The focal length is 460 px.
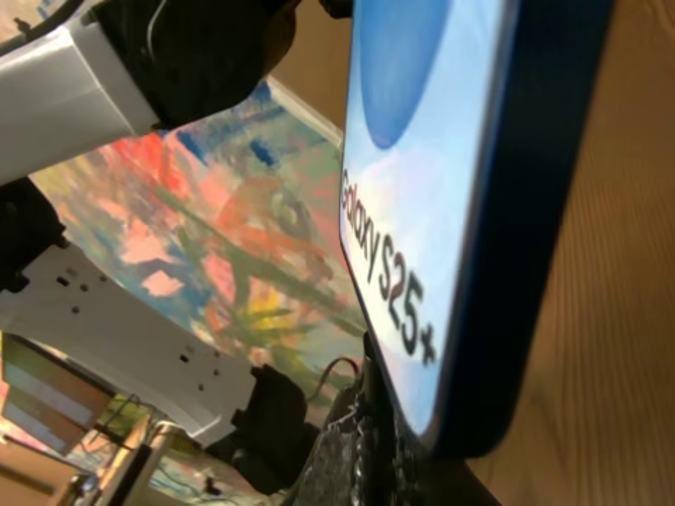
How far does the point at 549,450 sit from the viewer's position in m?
0.312

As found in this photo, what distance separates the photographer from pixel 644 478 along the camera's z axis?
0.815 feet

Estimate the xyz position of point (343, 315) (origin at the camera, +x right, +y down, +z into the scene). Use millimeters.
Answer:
(18, 167, 1228)

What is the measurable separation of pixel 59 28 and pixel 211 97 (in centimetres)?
7.0

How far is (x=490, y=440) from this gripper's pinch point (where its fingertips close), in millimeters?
57

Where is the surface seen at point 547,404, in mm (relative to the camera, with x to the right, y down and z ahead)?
(159, 115, 335)

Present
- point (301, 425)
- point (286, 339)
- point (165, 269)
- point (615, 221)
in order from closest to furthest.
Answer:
point (615, 221)
point (301, 425)
point (165, 269)
point (286, 339)

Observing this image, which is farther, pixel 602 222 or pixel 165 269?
pixel 165 269

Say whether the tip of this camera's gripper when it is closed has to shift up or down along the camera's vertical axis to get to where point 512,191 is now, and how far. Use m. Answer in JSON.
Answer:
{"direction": "up", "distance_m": 0.039}

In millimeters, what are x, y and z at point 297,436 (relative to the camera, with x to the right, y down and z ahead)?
(-37, 171, 429)

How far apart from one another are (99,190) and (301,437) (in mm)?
942

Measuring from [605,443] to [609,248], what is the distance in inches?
6.56

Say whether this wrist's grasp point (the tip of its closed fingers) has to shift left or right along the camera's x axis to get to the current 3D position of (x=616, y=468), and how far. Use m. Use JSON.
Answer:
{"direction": "right", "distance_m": 0.164}

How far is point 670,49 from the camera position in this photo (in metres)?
0.455

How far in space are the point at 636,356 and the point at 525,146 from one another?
33.2cm

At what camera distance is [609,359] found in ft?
1.024

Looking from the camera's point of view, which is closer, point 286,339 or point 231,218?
point 231,218

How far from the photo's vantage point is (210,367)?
39.4 cm

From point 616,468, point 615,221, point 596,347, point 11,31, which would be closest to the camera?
point 616,468

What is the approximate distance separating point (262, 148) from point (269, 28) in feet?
2.438

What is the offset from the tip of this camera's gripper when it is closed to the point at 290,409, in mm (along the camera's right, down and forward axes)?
(-49, 111, 334)

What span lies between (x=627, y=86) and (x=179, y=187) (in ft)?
2.939

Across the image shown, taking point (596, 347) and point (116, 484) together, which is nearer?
point (596, 347)

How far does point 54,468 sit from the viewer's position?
124.10 inches

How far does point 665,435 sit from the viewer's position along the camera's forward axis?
25.2 cm

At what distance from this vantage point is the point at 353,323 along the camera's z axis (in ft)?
4.069

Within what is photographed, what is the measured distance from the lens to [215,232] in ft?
3.722
